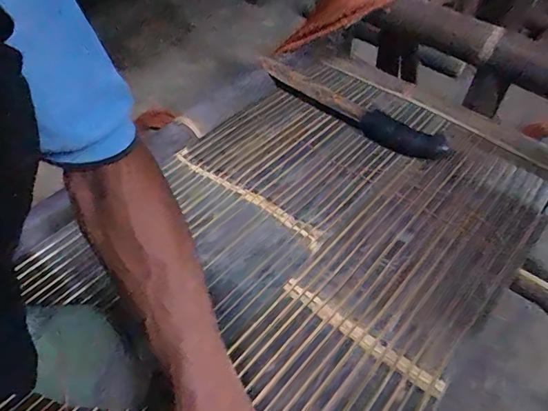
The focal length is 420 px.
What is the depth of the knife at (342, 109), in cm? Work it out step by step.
Edge pixels: (263, 68), (449, 151)
Physical size across the view ≈ 34.2 cm
Size in pixels = √((449 - 263)² + (151 - 68)²) = 204 px
Distance from the camera = focal length × physical size / size in pixels = 420 × 34.2 / 204 = 70.4 cm
